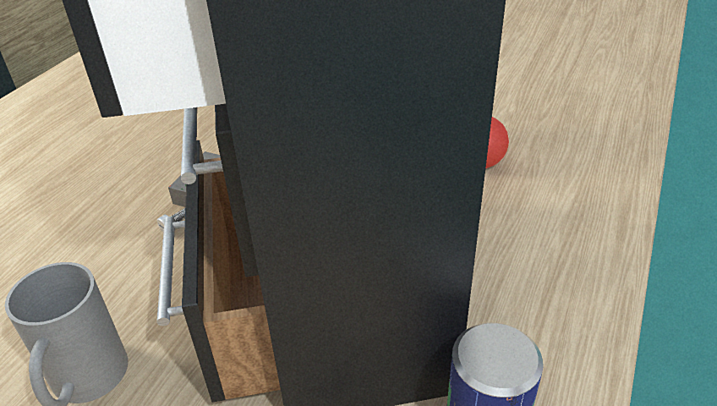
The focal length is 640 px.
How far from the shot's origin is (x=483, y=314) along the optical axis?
65.3 cm

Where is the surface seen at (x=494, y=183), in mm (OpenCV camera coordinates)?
(174, -24, 817)

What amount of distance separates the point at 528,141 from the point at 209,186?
468 mm

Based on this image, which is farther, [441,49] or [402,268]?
[402,268]

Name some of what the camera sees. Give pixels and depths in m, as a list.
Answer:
- mug (69, 338): 0.536 m

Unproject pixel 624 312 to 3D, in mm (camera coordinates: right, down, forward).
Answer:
(272, 112, 649)

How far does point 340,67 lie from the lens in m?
0.352

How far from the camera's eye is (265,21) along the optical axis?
1.074 ft

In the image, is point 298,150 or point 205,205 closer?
point 298,150

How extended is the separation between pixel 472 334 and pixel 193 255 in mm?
233

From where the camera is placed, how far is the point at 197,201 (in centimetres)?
57.6

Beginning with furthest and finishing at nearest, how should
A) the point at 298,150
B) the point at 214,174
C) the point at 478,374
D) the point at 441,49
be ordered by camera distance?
1. the point at 214,174
2. the point at 478,374
3. the point at 298,150
4. the point at 441,49

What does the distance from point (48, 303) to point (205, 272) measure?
0.543ft

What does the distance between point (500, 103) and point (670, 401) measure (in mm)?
913

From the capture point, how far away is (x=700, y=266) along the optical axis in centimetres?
176.1

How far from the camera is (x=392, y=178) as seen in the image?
1.340ft

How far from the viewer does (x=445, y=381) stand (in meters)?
0.566

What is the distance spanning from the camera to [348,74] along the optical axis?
1.166ft
